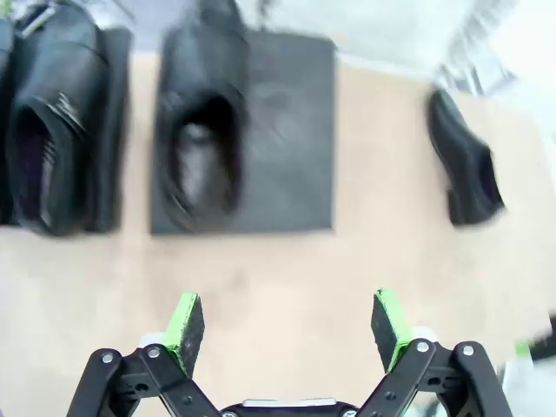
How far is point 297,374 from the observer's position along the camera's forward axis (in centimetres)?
38.5

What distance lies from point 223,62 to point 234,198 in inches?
5.09

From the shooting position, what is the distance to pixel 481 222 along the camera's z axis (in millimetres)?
429

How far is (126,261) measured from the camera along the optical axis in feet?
1.20

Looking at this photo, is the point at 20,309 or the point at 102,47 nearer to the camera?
the point at 102,47

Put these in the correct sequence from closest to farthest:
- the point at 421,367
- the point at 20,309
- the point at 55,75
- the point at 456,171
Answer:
the point at 421,367 → the point at 55,75 → the point at 20,309 → the point at 456,171

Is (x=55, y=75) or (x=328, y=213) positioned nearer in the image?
(x=55, y=75)

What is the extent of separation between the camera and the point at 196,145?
29.2 centimetres

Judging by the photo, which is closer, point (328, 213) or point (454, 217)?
point (328, 213)

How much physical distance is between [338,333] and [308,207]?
18.6 cm

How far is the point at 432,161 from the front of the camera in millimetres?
494

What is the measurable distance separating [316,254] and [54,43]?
16.61 inches

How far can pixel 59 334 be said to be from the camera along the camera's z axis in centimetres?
32.6

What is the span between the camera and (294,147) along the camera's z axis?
1.150 feet

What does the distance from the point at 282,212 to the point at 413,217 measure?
9.34 inches

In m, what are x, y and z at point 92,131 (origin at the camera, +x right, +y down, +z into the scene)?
(-0.186, -0.080, 0.271)

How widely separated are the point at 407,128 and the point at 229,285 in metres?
0.38

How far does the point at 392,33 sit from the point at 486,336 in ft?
2.02

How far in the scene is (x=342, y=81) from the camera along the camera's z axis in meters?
0.48

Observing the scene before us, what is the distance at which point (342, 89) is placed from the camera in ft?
1.57

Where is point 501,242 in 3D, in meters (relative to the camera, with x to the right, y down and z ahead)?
(0.442, 0.063, 0.505)

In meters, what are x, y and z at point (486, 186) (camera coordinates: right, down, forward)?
(0.321, -0.038, 0.405)

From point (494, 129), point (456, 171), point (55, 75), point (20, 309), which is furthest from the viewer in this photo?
point (494, 129)
